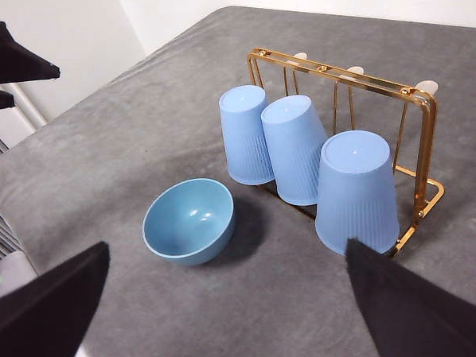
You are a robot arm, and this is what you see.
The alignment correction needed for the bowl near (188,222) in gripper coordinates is 5cm to the left and 18cm down.
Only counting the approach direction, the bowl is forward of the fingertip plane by 33cm.
